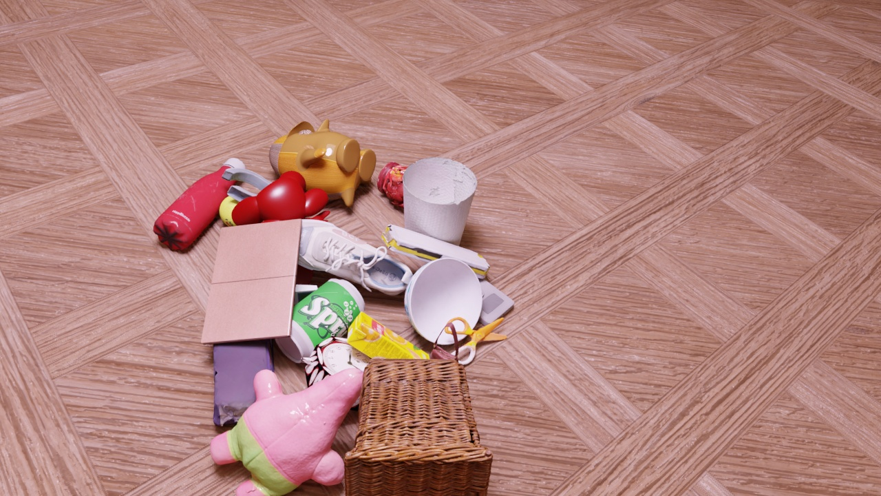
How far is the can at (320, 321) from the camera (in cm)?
102.9
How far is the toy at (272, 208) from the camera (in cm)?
114.6
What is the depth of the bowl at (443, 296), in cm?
107.7
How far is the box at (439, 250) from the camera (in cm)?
112.7
